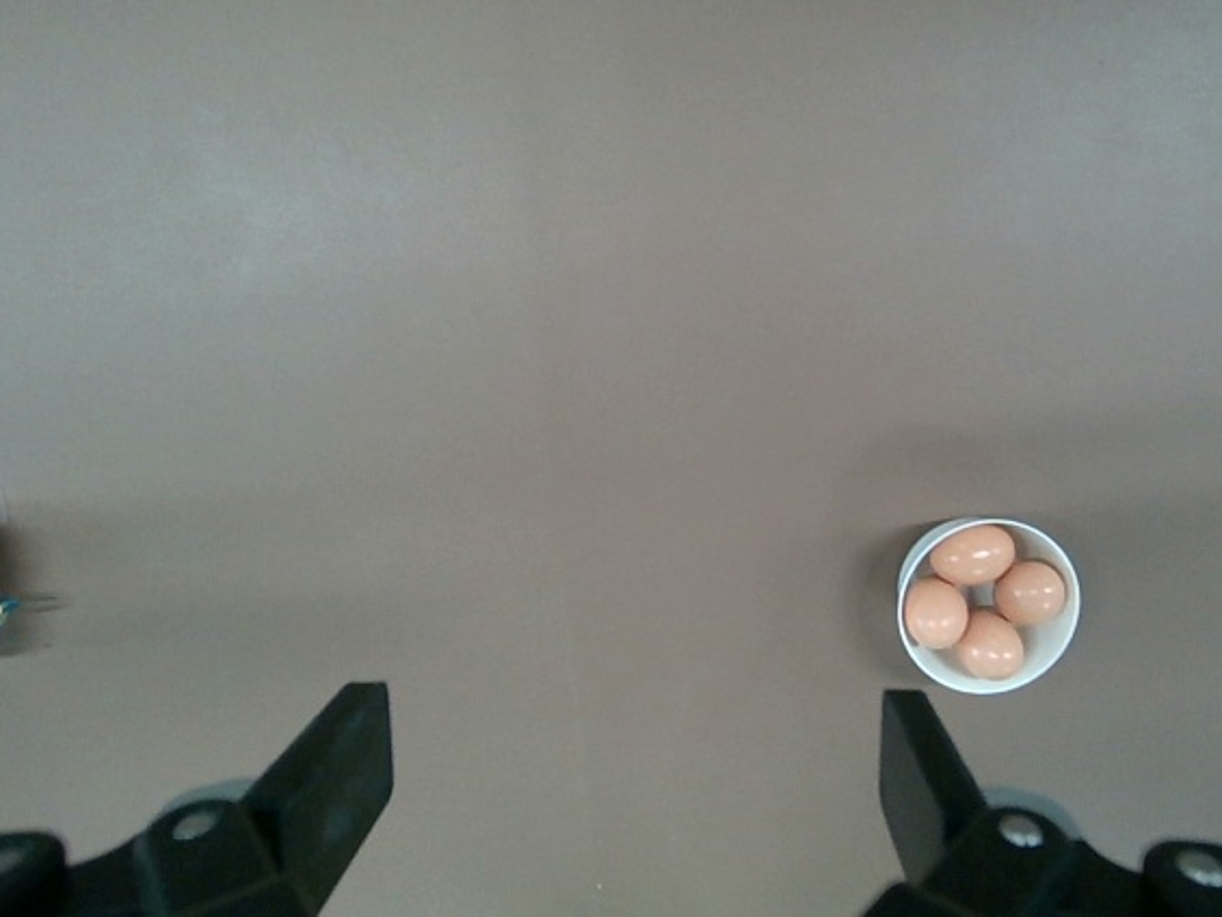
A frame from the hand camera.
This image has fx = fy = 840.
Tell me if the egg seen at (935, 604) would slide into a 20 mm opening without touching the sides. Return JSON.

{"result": false}

